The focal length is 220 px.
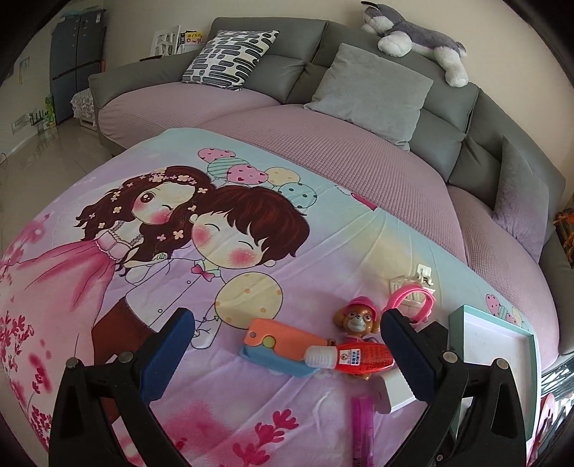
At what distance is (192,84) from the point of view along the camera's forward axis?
2.534 feet

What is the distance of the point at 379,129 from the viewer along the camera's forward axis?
2.048 feet

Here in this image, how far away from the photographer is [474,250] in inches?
16.12

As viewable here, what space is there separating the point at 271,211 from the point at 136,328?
0.696 feet

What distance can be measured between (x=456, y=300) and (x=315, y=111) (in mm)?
714

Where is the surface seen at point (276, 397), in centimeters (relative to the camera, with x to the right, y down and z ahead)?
(-0.8, 12.6, 15.4)

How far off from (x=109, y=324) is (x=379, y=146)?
71.6 cm

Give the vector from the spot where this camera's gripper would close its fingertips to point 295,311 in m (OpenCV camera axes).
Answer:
(0.009, 0.028, 0.080)

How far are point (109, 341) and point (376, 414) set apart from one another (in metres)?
0.262

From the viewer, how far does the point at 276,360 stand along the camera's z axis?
0.537 feet

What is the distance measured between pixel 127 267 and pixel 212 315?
0.111 metres

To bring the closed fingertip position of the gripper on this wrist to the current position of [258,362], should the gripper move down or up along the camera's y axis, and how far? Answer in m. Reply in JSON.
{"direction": "down", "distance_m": 0.061}

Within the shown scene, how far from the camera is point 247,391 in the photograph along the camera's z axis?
153mm

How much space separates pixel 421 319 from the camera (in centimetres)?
21.3

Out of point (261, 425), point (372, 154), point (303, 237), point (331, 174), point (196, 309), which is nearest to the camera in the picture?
point (261, 425)

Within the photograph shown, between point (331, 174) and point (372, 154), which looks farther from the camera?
point (372, 154)

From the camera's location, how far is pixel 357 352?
15.5 centimetres

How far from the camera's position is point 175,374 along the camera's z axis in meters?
0.146

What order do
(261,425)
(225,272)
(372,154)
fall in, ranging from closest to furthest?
(261,425) < (225,272) < (372,154)

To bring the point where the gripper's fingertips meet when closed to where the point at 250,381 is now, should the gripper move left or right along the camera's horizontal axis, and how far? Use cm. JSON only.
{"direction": "left", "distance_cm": 3.0}

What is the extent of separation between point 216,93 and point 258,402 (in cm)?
95.7

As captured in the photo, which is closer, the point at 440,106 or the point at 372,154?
the point at 372,154

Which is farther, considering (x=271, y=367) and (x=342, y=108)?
(x=342, y=108)

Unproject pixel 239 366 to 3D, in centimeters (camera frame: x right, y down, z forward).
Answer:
(-4.0, 10.2, 16.6)

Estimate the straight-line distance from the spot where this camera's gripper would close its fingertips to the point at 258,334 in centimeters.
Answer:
6.1

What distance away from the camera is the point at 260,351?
16.5 centimetres

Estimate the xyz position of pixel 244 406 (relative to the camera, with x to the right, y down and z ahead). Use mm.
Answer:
(-34, 130, 144)
